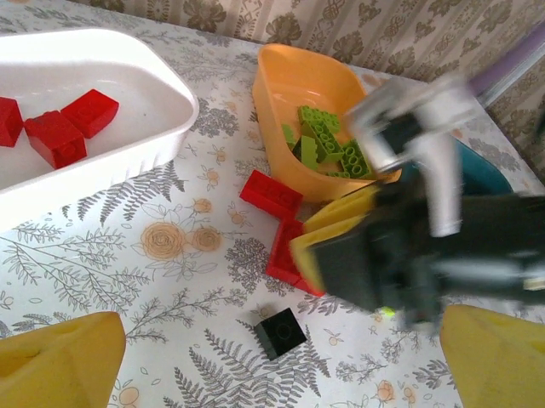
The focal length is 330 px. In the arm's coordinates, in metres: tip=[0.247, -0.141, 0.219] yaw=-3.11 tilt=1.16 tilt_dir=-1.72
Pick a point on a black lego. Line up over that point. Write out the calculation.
Black lego: at (279, 331)
Spot straight below the gripper: below the image
Gap right in the image ≈ 0.073 m
Gap up in the image ≈ 0.059 m
Image right, in the arm's axes = (cos(yaw), sin(yaw)) = (cos(-3.11), sin(-3.11)) = (-1.000, -0.032)
Image up, in the arm's axes = (-sin(yaw), cos(yaw)) = (0.032, -1.000)
Move = gap right × image right + gap up × image up = 0.073 × (-1.000, -0.032) + 0.059 × (0.032, -1.000) = (-0.071, -0.061) m
Target = tip + move = (0.247, -0.141) + (-0.071, -0.061) = (0.176, -0.202) m
Length of the move = √((-0.071)² + (-0.061)²) = 0.094 m
Lined up to begin with (within 0.02 m)? 0.094 ≥ 0.02, so no
